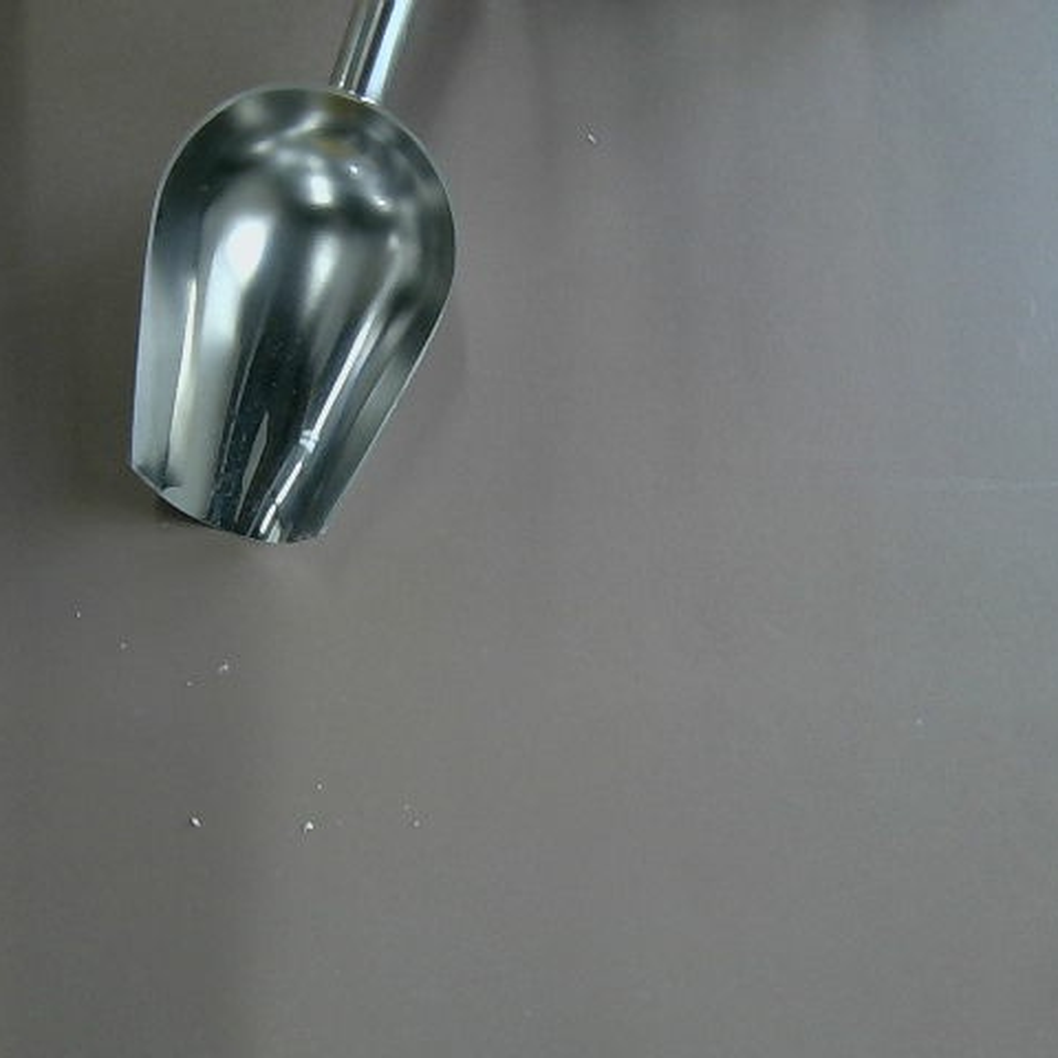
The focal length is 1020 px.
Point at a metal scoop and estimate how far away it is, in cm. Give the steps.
Location: (294, 309)
Edge pixels: (273, 543), (316, 89)
Apparent size = sqrt((316 - 273)^2 + (543 - 89)^2) = 456 px
Real size: about 14.7 cm
Distance = focal length * real size / apparent size = 1020 * 14.7 / 456 = 32.9 cm
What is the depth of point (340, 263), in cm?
32.8
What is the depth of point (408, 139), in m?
0.311
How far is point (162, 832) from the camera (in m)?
0.358
